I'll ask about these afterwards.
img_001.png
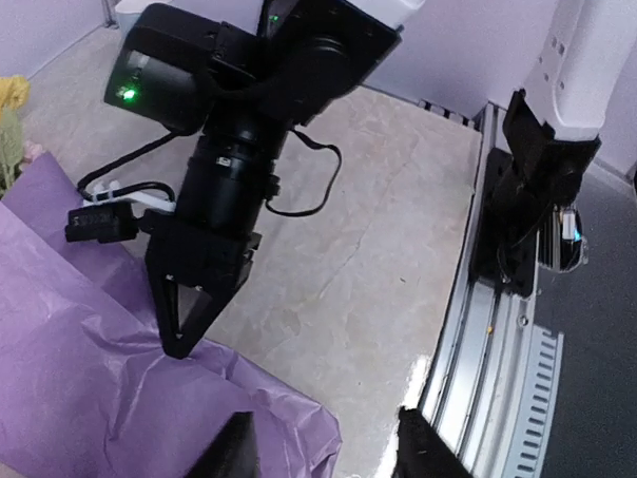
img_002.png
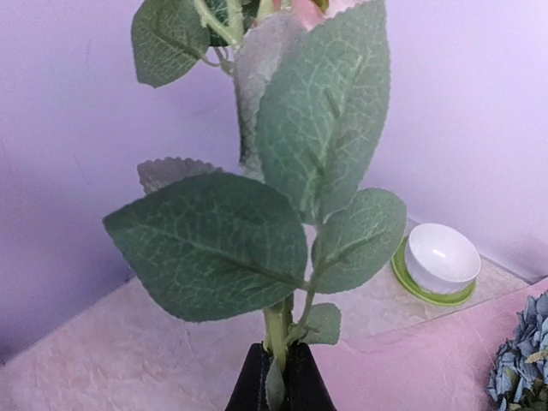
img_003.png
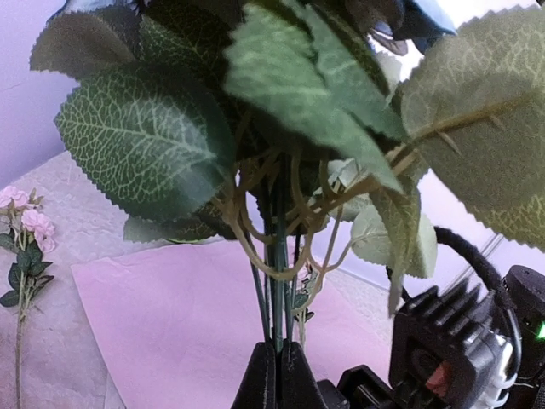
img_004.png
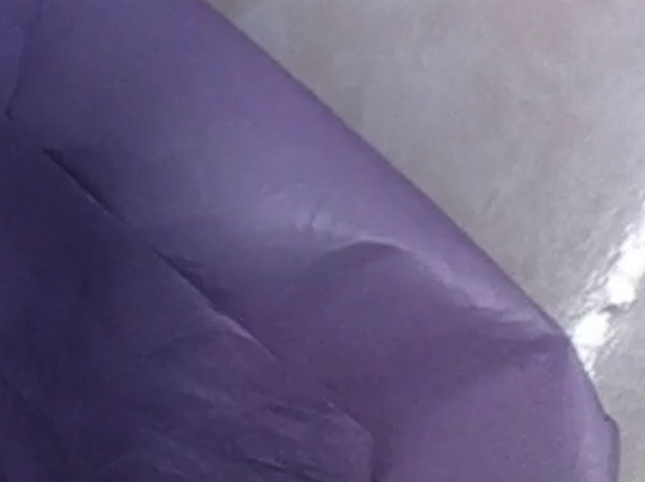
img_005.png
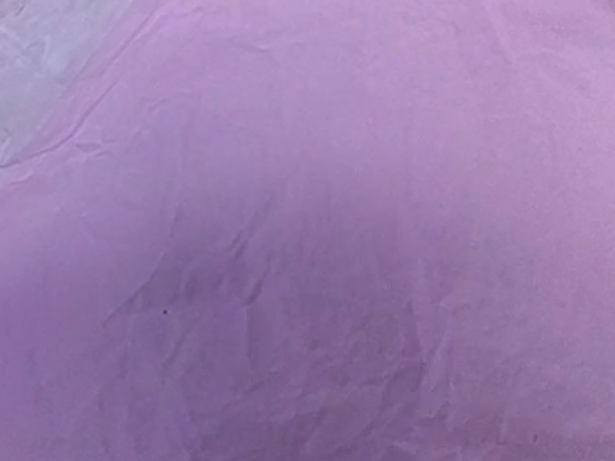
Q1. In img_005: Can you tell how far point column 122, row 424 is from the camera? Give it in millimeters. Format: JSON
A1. {"value_mm": 134}

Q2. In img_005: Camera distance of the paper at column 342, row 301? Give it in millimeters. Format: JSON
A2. {"value_mm": 127}

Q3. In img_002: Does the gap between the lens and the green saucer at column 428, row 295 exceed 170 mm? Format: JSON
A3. {"value": true}

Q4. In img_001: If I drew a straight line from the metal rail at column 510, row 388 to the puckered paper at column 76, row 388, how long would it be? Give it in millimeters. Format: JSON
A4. {"value_mm": 345}

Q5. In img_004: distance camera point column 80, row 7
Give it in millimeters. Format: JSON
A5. {"value_mm": 104}

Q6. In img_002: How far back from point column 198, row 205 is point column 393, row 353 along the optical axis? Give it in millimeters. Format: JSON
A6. {"value_mm": 253}

